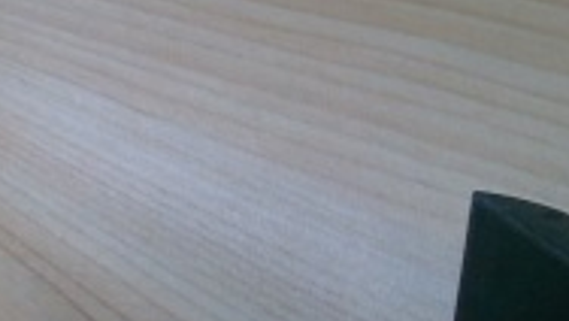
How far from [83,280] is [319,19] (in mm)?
89

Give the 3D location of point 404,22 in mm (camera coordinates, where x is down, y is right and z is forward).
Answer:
(-34, 28, 172)

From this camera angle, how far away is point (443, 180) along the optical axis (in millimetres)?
146

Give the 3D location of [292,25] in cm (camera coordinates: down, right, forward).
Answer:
(-3.4, 0.1, 17.1)

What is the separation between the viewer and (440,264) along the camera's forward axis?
0.14 metres

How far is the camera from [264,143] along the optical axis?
150 mm

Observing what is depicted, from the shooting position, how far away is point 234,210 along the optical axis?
0.459 ft

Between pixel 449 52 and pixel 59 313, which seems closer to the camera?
pixel 59 313

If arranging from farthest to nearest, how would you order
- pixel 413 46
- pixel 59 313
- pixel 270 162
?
1. pixel 413 46
2. pixel 270 162
3. pixel 59 313

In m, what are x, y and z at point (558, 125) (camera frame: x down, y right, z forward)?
(-0.007, 0.057, 0.155)

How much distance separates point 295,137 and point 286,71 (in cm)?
2.0

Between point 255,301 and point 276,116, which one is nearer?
point 255,301

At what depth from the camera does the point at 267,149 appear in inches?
5.86

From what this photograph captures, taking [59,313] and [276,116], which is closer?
[59,313]

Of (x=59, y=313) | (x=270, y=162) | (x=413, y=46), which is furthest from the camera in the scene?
(x=413, y=46)

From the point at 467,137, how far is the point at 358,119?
0.02 m

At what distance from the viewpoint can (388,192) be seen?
144 millimetres

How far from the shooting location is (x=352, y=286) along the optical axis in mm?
131

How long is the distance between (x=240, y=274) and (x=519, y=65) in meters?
0.08

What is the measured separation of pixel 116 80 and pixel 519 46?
9.6 cm

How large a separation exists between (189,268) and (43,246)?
0.104ft

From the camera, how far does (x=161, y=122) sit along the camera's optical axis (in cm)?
15.2

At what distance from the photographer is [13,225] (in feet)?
0.45
